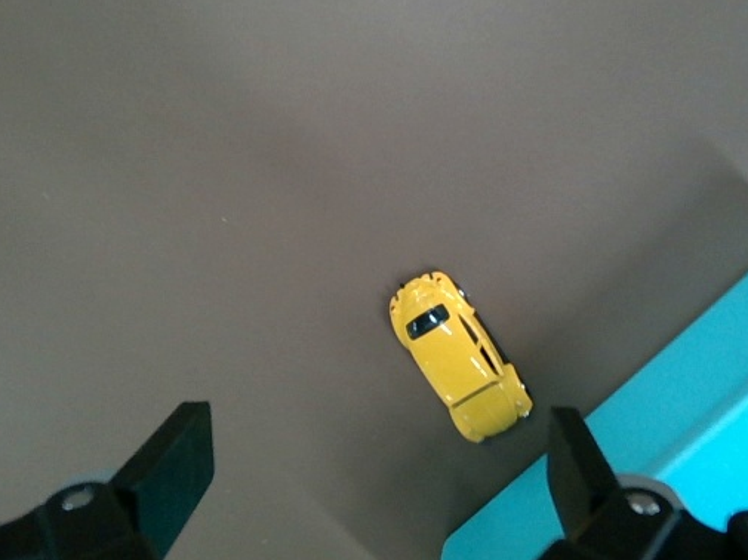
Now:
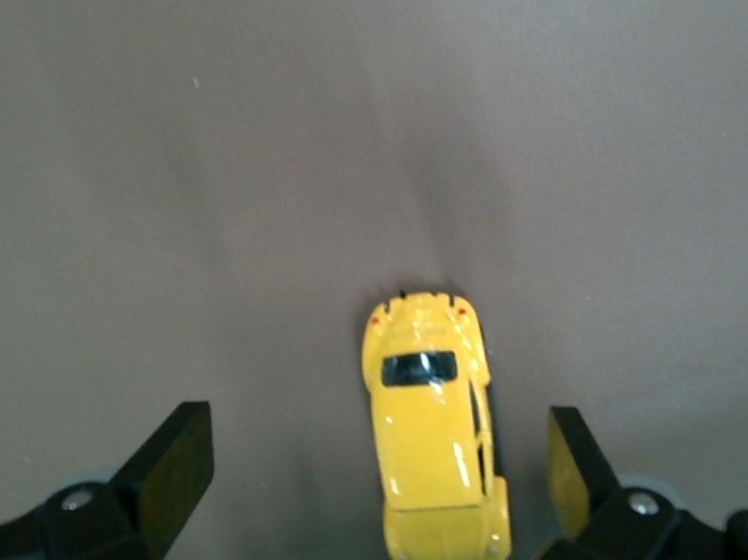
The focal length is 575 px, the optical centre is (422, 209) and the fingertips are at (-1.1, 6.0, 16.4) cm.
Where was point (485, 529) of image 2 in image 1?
[509, 395]
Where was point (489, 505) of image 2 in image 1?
[505, 381]
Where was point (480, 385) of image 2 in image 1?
[469, 316]
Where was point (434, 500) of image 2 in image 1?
[471, 389]
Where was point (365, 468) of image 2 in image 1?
[428, 395]
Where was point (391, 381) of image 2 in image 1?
[416, 336]
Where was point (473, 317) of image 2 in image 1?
[446, 279]
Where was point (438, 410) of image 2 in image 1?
[449, 340]
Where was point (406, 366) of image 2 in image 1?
[421, 324]
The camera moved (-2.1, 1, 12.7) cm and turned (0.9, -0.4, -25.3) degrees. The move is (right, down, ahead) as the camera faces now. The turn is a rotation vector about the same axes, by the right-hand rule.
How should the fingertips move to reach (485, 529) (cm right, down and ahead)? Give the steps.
In image 1: (509, 395)
Lens distortion: small
With the camera's turn undone = (509, 395) rotated by (-0.9, 0.4, 25.3) degrees = (423, 425)
Disparity in y = 425 - 529 = -104 px
Pixels from centre = 425 - 209 = 216 px
Depth = (focal length × move down - pixels from centre × move ahead) / disparity = (575 × 1 - 216 × 12.7) / (-104) = (575 - 2743.2) / (-104) = -2168.2 / (-104) = 20.8 cm
Right of the camera = (x - centre x) × depth / focal length = (485 - 422) × 20.8 / 575 = 2.3 cm
Down from the camera = (y - centre y) × depth / focal length = (529 - 209) × 20.8 / 575 = 11.6 cm
From the fingertips = (right, down, depth) - fingertips = (2.3, 11.6, 20.8) - (-1.1, 6.0, 16.4) = (3.4, 5.6, 4.4) cm
If I closed now, would that point be between the fingertips? no
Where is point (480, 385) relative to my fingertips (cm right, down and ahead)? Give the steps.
In image 1: (469, 316)
Lens distortion: small
With the camera's turn undone = (469, 316) rotated by (-0.9, 0.4, 25.3) degrees = (421, 336)
Disparity in x = 421 - 480 = -59 px
Pixels from centre = 421 - 422 = -1 px
Depth = (focal length × move right - pixels from centre × move ahead) / disparity = (575 × (-2.1) - (-1) × 12.7) / (-59) = (-1207.5 - (-12.7)) / (-59) = -1194.8 / (-59) = 20.3 cm
Right of the camera = (x - centre x) × depth / focal length = (480 - 422) × 20.3 / 575 = 2.0 cm
Down from the camera = (y - centre y) × depth / focal length = (385 - 209) × 20.3 / 575 = 6.2 cm
From the fingertips = (right, down, depth) - fingertips = (2.0, 6.2, 20.3) - (-1.1, 6.0, 16.4) = (3.1, 0.2, 3.9) cm
If I closed now, would that point be between the fingertips? no
